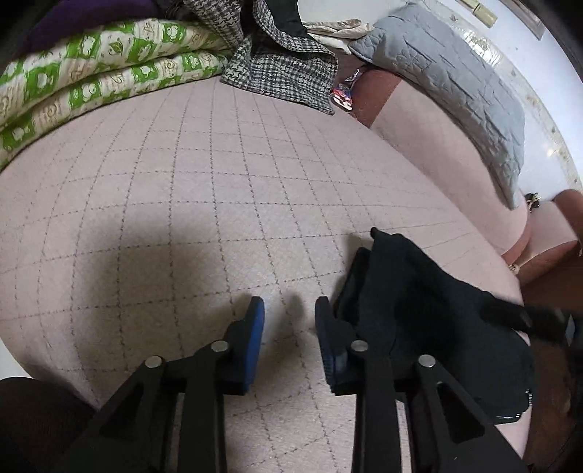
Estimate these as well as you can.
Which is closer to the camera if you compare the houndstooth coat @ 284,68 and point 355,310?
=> point 355,310
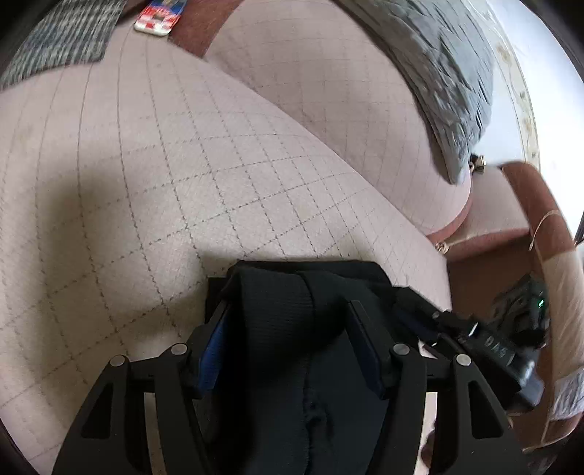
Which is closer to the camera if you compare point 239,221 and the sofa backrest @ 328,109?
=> point 239,221
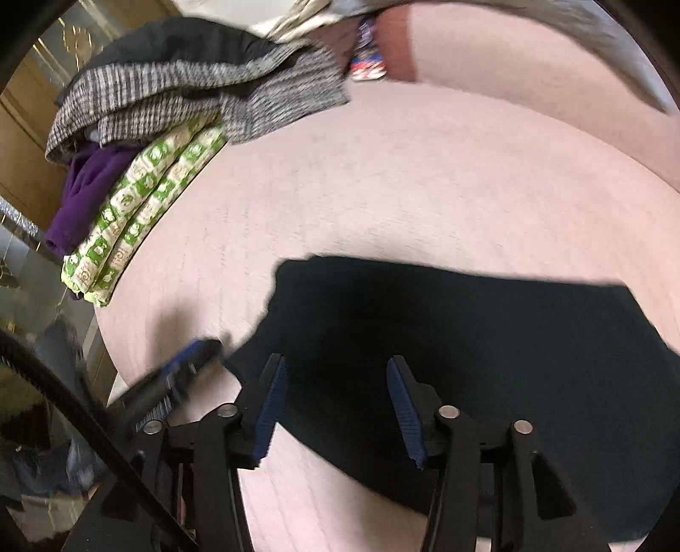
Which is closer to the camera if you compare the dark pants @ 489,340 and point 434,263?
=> the dark pants @ 489,340
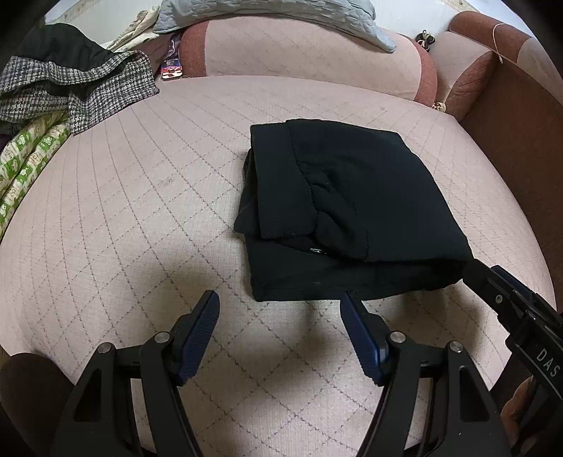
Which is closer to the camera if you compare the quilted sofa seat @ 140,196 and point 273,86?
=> the quilted sofa seat @ 140,196
